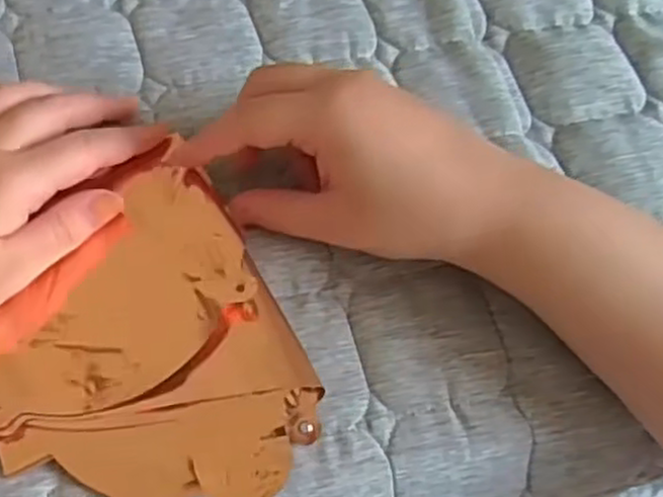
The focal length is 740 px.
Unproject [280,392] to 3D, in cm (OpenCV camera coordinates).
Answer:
(-2.2, 6.0, 30.4)

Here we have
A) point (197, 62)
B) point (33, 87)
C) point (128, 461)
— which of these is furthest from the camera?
point (197, 62)

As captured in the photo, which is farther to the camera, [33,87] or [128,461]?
[33,87]

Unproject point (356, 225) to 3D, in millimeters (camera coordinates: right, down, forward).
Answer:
(9, -10, 320)

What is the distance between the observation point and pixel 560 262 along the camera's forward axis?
304mm

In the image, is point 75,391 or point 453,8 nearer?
point 75,391

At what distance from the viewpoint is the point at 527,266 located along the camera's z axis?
31.1 centimetres

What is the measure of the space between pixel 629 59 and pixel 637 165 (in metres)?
0.071

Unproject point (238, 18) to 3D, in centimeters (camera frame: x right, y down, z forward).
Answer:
(-5.4, -12.8, 41.3)

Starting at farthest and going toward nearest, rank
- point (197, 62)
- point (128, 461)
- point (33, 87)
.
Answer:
point (197, 62), point (33, 87), point (128, 461)

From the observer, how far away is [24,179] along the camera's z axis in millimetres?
313

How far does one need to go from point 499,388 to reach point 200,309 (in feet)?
0.446

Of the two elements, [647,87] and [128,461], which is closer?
[128,461]

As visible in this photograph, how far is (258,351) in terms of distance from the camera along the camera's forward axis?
30.9 centimetres

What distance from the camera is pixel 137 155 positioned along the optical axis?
350 millimetres

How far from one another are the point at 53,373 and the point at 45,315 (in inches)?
1.19

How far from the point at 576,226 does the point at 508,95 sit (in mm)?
128

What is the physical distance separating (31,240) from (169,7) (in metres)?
0.171

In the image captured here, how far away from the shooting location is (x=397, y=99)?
1.022 feet

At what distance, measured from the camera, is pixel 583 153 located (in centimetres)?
39.3

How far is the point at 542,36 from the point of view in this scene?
42.2 centimetres

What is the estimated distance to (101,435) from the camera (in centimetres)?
29.5

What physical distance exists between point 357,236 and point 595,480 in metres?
0.161
